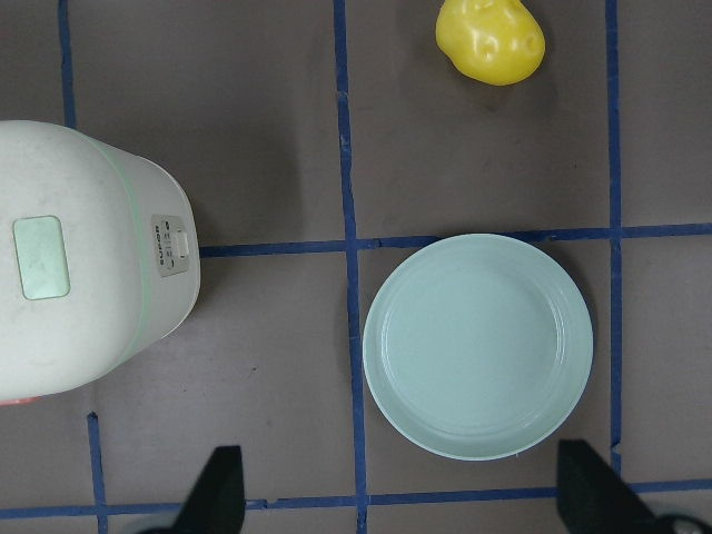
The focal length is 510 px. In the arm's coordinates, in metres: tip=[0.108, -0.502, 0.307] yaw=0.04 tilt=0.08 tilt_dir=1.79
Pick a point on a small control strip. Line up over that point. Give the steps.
Small control strip: pixel (170, 248)
Where the gripper would land: (378, 328)
Error right in the picture ≈ -0.147 m
Error up in the picture ≈ 0.072 m
Picture right, in the arm's axes = (cos(yaw), sin(yaw)) = (cos(0.04), sin(0.04)) = (0.999, 0.040)
Picture up, in the arm's axes = (-sin(yaw), cos(yaw)) = (-0.040, 0.999)
Move = error right × picture right + error up × picture up = -0.147 × (0.999, 0.040) + 0.072 × (-0.040, 0.999) = (-0.150, 0.066) m
Target = tip + move = (0.108, -0.502) + (-0.150, 0.066) = (-0.042, -0.436) m
Distance to move = √((-0.150)² + 0.066²) = 0.164 m
Already lined up (within 0.02 m)? 0.164 ≥ 0.02, so no
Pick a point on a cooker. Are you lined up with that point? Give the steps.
Cooker: pixel (78, 279)
Where the gripper would land: (378, 328)
Error right in the picture ≈ -0.170 m
Error up in the picture ≈ 0.053 m
Picture right, in the arm's axes = (cos(yaw), sin(yaw)) = (cos(0.04), sin(0.04)) = (0.999, 0.040)
Picture up, in the arm's axes = (-sin(yaw), cos(yaw)) = (-0.040, 0.999)
Move = error right × picture right + error up × picture up = -0.170 × (0.999, 0.040) + 0.053 × (-0.040, 0.999) = (-0.172, 0.046) m
Target = tip + move = (0.108, -0.502) + (-0.172, 0.046) = (-0.064, -0.456) m
Distance to move = √((-0.172)² + 0.046²) = 0.178 m
Lined up (within 0.02 m)? 0.178 ≥ 0.02, so no
